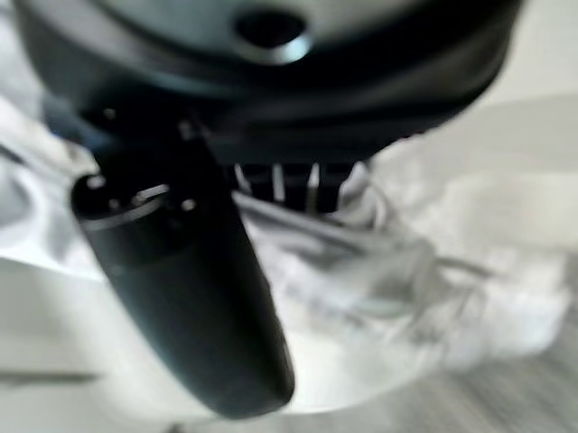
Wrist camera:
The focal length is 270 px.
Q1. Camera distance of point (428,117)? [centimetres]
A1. 6.1

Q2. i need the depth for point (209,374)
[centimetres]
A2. 6.9

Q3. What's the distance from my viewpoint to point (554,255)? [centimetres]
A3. 14.2

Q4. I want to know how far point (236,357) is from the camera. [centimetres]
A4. 6.9

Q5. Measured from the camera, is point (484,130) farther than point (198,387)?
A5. Yes

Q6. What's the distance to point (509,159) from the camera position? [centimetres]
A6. 12.8

